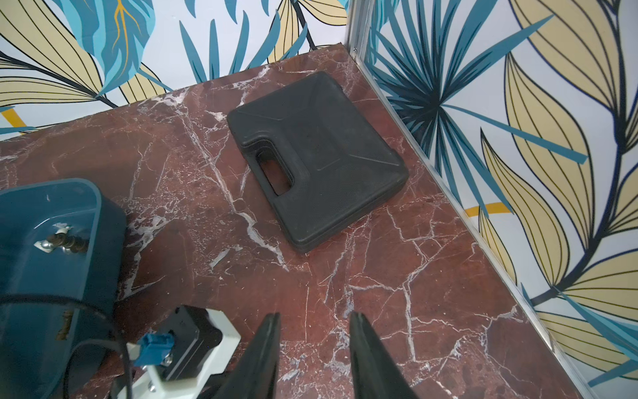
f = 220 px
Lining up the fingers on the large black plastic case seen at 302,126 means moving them 1.9 centimetres left and 2.5 centimetres up.
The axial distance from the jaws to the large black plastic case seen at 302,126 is 28.0 centimetres.
